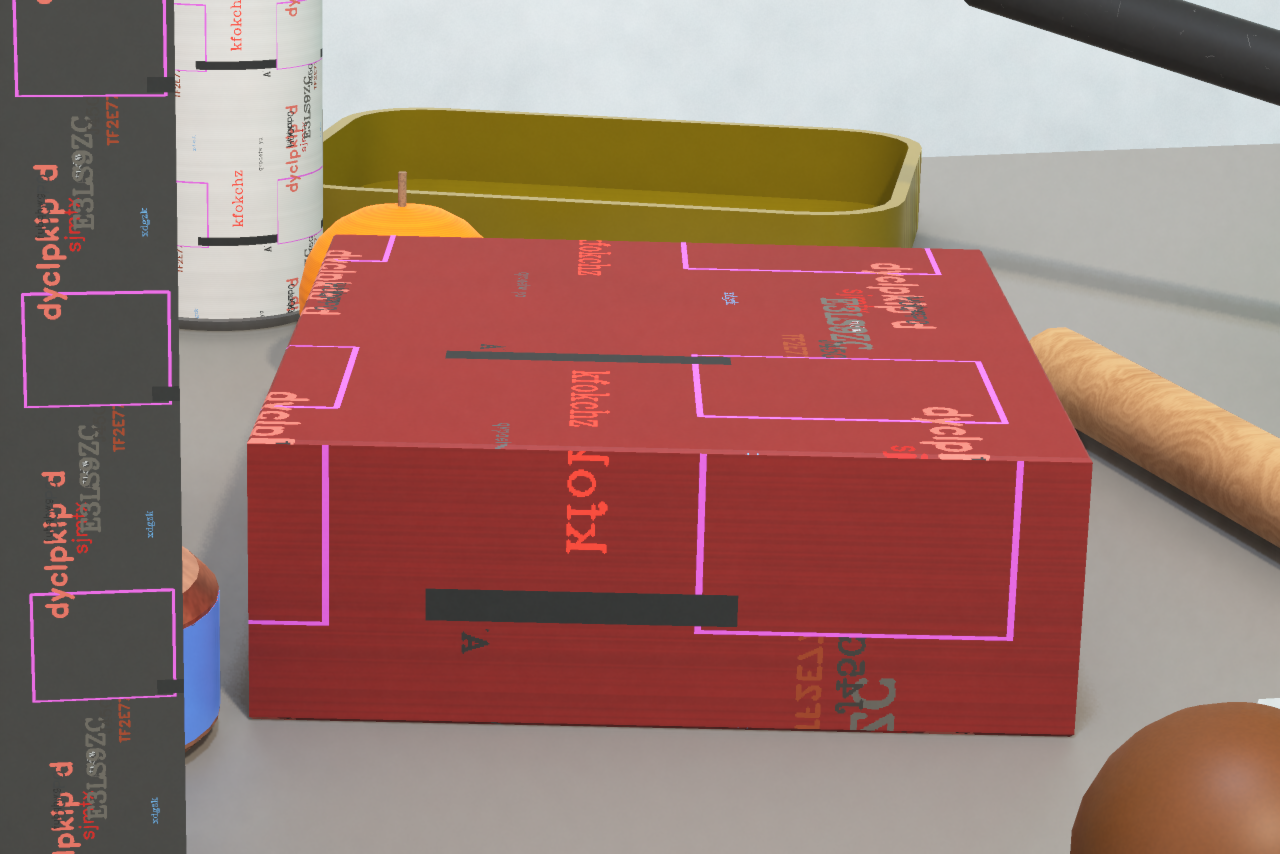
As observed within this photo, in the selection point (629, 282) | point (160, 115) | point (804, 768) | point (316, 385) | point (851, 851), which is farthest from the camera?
point (629, 282)

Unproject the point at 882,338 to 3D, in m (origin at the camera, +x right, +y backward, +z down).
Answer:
(0.058, -0.745, -0.021)

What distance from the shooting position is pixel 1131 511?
2.716 ft

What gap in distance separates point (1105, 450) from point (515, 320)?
0.695ft

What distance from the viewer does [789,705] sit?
66.3cm

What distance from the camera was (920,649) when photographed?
66.0 cm

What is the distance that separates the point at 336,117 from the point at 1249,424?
623mm

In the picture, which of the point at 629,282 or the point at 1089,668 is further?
the point at 629,282

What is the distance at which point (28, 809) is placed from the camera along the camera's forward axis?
1.721ft

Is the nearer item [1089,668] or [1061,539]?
[1061,539]

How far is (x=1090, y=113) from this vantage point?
146.9 centimetres

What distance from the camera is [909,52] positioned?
143.1 centimetres

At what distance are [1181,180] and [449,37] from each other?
1.064 ft

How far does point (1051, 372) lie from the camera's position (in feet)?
2.945

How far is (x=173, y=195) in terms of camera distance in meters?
0.501

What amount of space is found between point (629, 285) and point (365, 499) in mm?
161

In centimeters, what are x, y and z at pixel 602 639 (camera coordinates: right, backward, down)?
(-0.8, -65.9, 4.5)
